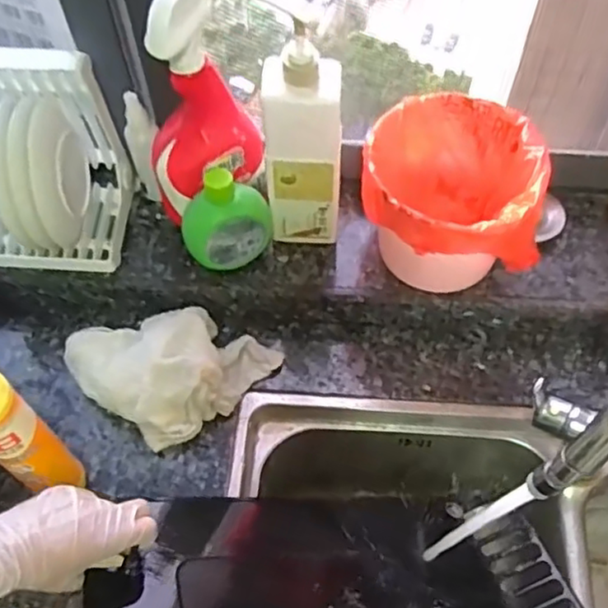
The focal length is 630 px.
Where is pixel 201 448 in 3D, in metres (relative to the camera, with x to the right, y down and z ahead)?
(-0.111, 0.163, 0.679)

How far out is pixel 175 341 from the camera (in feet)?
2.266

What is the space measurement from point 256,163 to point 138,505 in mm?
396

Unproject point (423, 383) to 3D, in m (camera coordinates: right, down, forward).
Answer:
(0.142, 0.098, 0.724)

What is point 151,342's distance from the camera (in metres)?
0.701

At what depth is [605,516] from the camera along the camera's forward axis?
74.5 cm

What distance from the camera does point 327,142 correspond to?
2.197ft

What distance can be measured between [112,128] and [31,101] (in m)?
0.090

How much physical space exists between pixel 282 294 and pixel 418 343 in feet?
0.564

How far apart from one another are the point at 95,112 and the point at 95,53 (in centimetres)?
5.6

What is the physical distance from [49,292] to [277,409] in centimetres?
30.8

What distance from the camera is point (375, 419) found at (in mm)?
714

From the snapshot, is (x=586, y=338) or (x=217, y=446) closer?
(x=217, y=446)

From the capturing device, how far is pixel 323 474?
773mm

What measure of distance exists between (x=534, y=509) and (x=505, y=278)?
27.2 centimetres

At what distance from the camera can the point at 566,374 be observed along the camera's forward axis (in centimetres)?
72.2

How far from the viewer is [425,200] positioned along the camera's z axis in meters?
0.812

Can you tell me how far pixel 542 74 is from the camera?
1497 millimetres

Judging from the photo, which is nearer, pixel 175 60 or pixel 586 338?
pixel 175 60

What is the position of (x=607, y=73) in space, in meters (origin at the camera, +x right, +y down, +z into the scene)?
(0.673, -0.481, 1.488)

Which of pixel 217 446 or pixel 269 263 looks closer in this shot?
pixel 217 446
